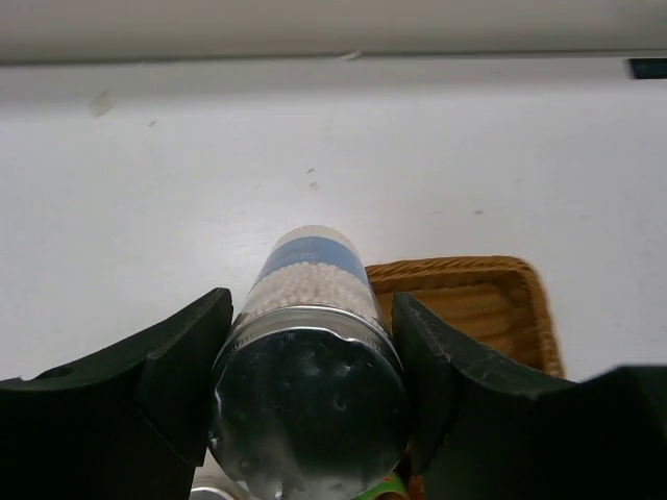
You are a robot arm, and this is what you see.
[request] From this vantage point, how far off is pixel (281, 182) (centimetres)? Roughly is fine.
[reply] ~48 centimetres
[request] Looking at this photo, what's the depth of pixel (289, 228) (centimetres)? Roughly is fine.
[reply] ~47 centimetres
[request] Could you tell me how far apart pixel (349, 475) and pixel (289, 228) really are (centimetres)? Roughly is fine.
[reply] ~38 centimetres
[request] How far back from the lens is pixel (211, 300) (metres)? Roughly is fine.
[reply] ~0.13 metres
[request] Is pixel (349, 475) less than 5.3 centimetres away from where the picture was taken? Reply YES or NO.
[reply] NO
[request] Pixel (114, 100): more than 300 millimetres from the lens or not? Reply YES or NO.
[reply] YES
